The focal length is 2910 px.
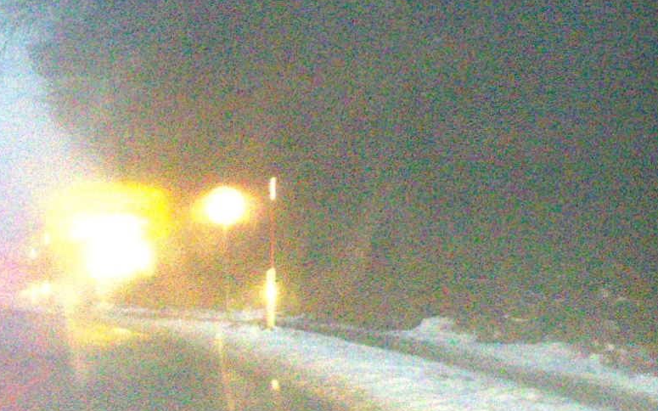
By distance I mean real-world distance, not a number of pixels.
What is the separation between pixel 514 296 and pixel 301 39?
53.4ft

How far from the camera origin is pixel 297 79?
48.1 metres

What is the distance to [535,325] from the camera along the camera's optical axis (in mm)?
40359

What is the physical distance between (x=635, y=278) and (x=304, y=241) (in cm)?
629

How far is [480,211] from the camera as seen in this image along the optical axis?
46577 millimetres

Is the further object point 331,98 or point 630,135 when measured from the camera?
point 331,98

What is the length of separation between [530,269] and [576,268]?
745mm

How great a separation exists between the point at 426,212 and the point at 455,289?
5.96 m

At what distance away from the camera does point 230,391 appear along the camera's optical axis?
157 ft

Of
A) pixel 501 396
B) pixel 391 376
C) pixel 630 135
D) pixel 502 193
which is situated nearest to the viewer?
pixel 501 396

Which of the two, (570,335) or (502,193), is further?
(502,193)

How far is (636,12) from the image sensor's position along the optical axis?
41.8 meters

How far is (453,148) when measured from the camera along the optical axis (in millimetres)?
51625

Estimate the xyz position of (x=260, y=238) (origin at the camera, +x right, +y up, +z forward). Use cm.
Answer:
(-114, -53, 4812)

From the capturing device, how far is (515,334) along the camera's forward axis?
41.8 meters

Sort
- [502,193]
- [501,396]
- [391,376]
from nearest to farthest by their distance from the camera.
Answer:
[501,396] < [391,376] < [502,193]

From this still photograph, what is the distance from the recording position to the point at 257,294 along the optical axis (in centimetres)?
4810

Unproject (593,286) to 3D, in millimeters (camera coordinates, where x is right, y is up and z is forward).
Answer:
(4017, -1234, 44481)

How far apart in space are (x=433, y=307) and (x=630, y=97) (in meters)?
12.3

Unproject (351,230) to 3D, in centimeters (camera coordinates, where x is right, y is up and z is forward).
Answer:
(38, -41, 4816)

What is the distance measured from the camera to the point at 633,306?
145 feet

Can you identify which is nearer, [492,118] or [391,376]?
[391,376]

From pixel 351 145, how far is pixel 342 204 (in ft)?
3.25
